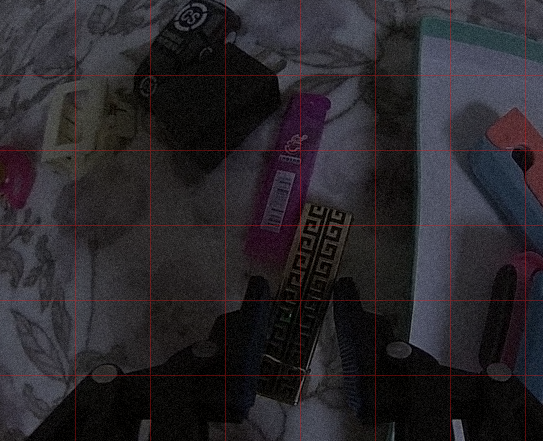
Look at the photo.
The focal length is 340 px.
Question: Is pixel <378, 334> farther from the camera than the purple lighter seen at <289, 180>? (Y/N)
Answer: N

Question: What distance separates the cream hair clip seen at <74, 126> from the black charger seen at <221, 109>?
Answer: 0.093 meters

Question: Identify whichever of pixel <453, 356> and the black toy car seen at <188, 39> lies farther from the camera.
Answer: The black toy car seen at <188, 39>

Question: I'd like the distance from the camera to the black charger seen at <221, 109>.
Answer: 0.136 meters

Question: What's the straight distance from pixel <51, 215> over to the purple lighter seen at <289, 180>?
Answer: 0.146 meters

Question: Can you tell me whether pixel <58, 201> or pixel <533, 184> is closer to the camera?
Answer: Pixel <533, 184>

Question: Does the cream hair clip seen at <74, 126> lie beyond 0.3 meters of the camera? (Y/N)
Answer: N

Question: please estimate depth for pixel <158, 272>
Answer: 0.152 meters

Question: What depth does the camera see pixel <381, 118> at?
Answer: 0.153 meters

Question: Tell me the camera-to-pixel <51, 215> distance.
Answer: 0.171 meters

